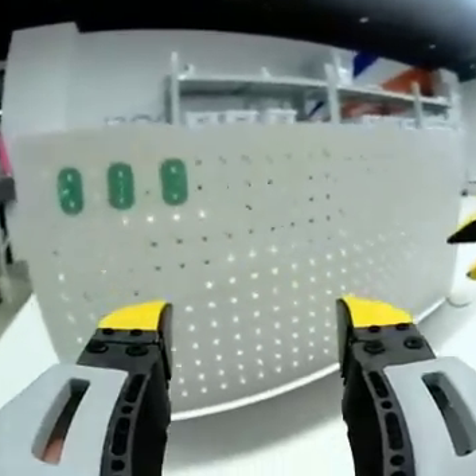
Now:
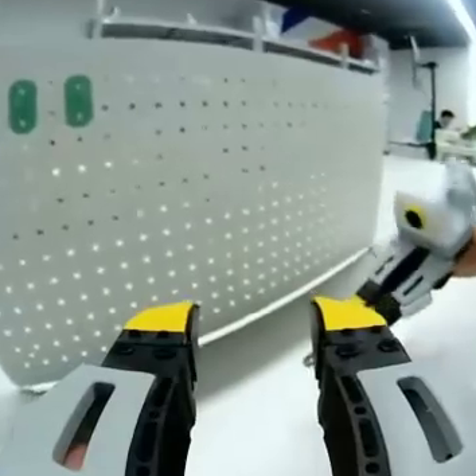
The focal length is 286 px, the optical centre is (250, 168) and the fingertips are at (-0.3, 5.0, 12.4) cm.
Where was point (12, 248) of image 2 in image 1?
[105, 303]
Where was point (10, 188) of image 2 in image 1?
[106, 255]
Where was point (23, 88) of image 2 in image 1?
[121, 170]
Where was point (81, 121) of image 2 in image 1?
[176, 200]
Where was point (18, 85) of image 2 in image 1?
[115, 167]
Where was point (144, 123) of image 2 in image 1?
[234, 199]
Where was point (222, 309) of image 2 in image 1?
[300, 351]
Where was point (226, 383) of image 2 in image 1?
[298, 431]
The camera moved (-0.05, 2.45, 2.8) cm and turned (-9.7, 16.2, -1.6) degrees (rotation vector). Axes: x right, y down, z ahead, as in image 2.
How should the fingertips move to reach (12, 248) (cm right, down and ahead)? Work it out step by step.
Same point in image 1: (105, 303)
Lens distortion: too large to triangulate
Depth by eye ≈ 18.5 cm
Right of the camera ≈ -21.5 cm
Down from the camera ≈ 7.2 cm
From the fingertips = (right, down, depth) − fingertips = (-21.5, 7.2, 18.5) − (-0.3, 5.0, 12.4) = (-21.2, 2.2, 6.1) cm
If I closed now, would that point be between the fingertips? no
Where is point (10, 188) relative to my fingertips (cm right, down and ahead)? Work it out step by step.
Same point in image 1: (106, 255)
Lens distortion: too large to triangulate
Depth by eye ≈ 18.1 cm
Right of the camera ≈ -20.6 cm
Down from the camera ≈ 1.8 cm
From the fingertips = (right, down, depth) − fingertips = (-20.6, 1.8, 18.1) − (-0.3, 5.0, 12.4) = (-20.3, -3.2, 5.7) cm
If I closed now, would that point be between the fingertips? no
